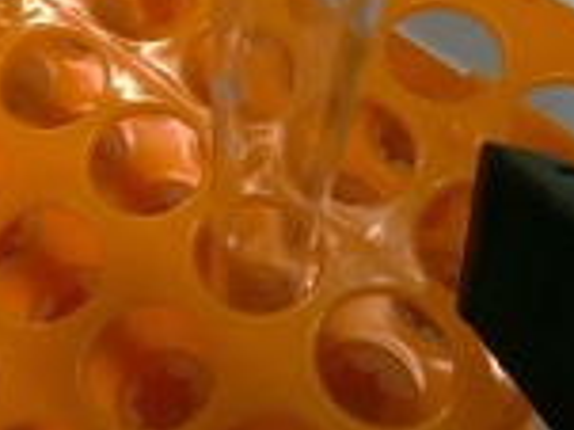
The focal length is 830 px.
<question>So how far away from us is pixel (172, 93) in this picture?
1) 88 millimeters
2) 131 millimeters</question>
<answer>2)</answer>
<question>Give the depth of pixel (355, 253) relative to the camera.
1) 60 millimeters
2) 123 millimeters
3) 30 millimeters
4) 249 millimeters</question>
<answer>2)</answer>
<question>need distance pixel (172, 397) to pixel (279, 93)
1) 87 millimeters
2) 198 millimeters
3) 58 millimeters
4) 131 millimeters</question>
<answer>3)</answer>
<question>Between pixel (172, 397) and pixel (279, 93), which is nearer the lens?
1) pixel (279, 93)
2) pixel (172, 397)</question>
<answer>1)</answer>
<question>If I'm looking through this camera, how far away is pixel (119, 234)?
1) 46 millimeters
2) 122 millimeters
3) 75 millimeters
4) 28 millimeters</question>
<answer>2)</answer>
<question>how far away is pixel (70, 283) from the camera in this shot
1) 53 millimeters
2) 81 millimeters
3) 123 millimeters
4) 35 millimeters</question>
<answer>3)</answer>
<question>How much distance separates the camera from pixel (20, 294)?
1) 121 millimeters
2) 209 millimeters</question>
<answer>1)</answer>
